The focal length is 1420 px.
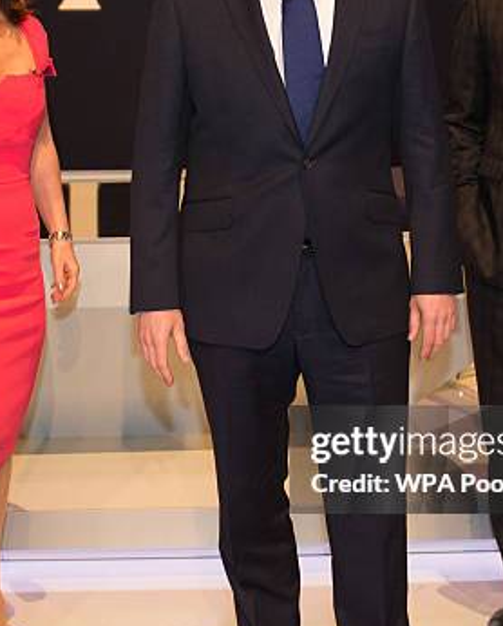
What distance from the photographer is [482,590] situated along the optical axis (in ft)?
11.7

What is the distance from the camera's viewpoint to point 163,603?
11.6ft

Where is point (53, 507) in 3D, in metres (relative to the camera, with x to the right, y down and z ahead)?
(-0.53, 0.52, 3.85)

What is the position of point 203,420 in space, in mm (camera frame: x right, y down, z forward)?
(-139, 313, 4142)

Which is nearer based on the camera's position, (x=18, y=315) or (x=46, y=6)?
(x=18, y=315)

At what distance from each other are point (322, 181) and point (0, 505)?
118 cm

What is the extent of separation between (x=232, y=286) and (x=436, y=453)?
1747 millimetres

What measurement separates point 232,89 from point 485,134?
985 millimetres

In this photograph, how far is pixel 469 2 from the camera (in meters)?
3.15

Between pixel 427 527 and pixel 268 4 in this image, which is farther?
pixel 427 527

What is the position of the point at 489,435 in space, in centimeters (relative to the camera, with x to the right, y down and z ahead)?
(56, 29, 333)

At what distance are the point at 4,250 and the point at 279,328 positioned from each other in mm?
719

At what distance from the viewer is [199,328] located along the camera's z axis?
251cm

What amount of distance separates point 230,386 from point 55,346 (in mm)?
1563

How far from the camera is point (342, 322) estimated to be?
2439 mm

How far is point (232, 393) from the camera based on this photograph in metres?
2.52

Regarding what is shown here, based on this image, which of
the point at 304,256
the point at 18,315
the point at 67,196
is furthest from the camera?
the point at 67,196

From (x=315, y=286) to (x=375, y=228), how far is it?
0.15m

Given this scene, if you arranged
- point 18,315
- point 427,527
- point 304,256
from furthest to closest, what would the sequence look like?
point 427,527
point 18,315
point 304,256

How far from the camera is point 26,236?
2.93 m

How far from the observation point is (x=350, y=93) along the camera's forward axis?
240 centimetres

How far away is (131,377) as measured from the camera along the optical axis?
4.04 metres

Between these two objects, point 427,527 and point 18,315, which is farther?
point 427,527
